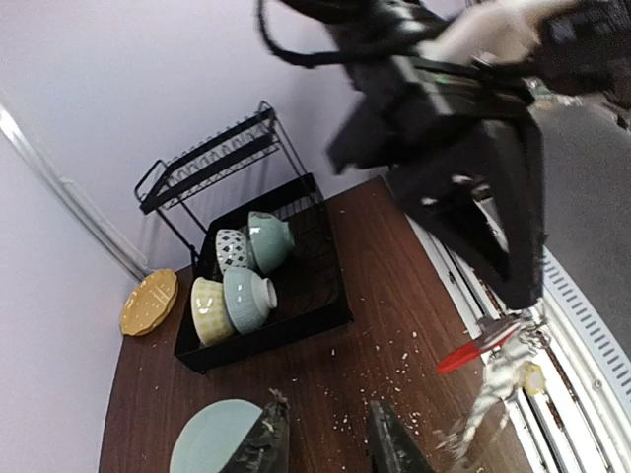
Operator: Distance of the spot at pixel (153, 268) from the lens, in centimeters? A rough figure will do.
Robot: roughly 85 cm
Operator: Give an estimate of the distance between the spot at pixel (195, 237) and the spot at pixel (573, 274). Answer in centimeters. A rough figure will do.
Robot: roughly 79 cm
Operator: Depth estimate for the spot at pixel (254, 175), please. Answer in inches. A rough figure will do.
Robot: roughly 29 in
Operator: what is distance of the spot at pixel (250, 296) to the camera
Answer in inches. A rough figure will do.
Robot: roughly 19 in
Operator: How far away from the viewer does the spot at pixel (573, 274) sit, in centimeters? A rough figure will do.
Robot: roughly 36 cm
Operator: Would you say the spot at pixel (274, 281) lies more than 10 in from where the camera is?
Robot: yes
